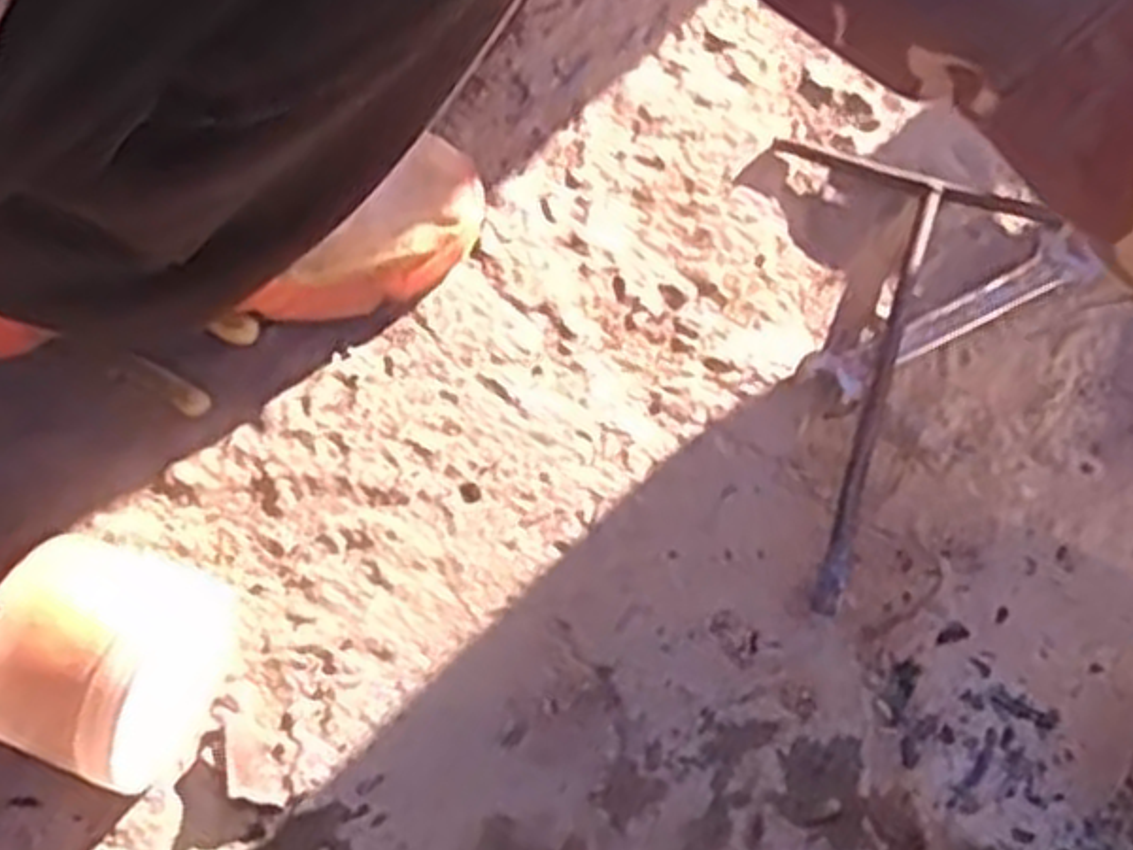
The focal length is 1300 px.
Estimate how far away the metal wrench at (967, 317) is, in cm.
65.4
